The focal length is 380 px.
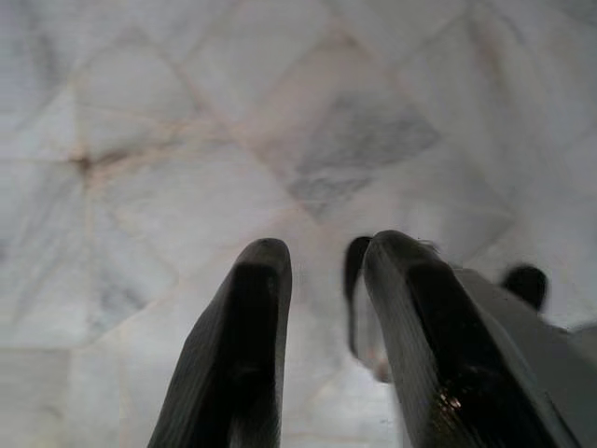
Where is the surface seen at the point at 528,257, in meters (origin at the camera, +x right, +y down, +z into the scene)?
(0.379, 0.055, 0.634)

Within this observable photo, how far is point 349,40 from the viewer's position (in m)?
0.655

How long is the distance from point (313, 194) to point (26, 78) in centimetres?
59.1

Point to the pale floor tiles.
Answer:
[280, 120]

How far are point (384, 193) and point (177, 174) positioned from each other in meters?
0.358

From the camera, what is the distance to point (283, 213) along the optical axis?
2.135 feet

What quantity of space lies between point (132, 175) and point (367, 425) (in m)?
0.589

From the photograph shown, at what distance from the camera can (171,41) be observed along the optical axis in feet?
2.198

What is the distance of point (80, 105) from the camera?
26.92 inches

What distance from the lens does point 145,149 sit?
2.178 feet

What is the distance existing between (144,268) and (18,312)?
243 millimetres

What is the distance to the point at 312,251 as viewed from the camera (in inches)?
25.50

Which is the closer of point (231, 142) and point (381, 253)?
point (381, 253)

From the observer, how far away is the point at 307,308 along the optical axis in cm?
64.6

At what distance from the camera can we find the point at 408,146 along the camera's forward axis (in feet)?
2.116

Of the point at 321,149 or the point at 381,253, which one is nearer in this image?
the point at 381,253

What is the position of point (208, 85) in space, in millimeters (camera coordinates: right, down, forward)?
(-164, -241, 660)
